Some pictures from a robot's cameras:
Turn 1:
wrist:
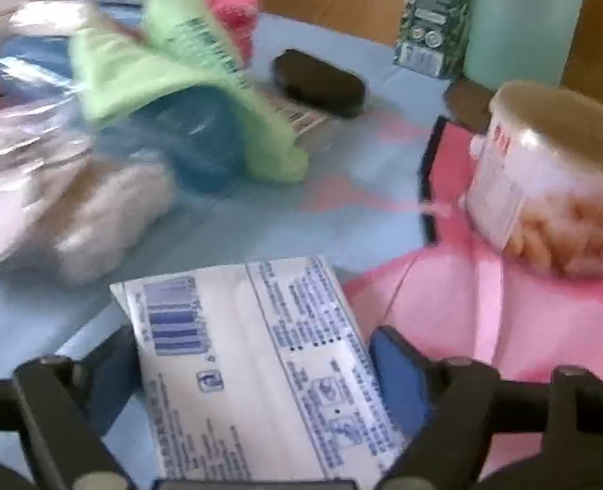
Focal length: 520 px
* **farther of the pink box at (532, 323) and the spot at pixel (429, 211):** the spot at pixel (429, 211)
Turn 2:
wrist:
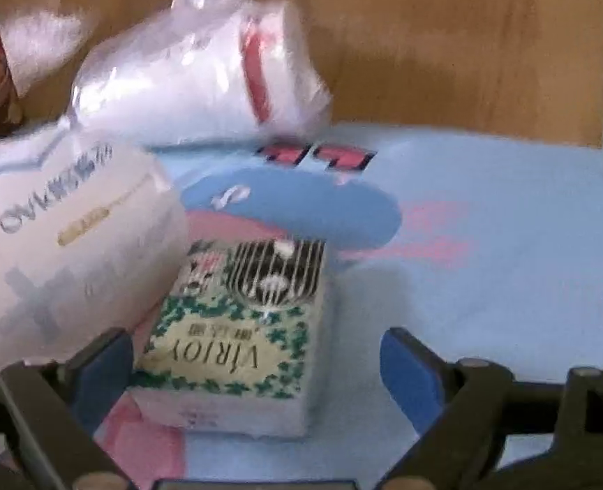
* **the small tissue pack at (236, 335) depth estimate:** 6.2 inches
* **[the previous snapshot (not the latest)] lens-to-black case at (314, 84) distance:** 11.0 inches
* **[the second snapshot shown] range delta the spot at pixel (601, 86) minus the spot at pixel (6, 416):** 8.4 inches
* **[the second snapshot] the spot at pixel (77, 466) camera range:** 2.4 inches
